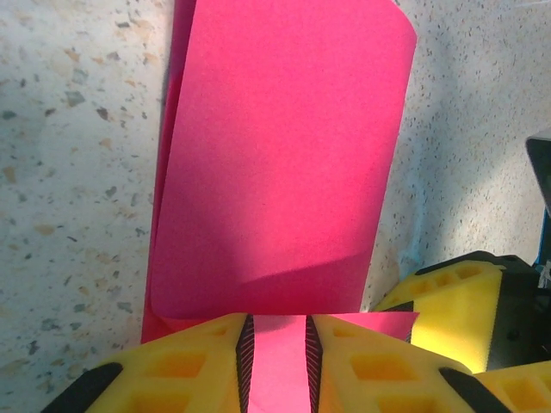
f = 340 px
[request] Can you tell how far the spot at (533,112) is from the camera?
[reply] 31.3 centimetres
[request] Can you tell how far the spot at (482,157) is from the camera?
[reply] 23.6 centimetres
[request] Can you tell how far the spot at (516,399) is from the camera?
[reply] 9.9 centimetres
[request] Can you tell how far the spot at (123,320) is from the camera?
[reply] 8.0 centimetres
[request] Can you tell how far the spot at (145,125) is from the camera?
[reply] 7.6 centimetres
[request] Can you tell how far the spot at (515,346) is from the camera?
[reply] 15.6 centimetres
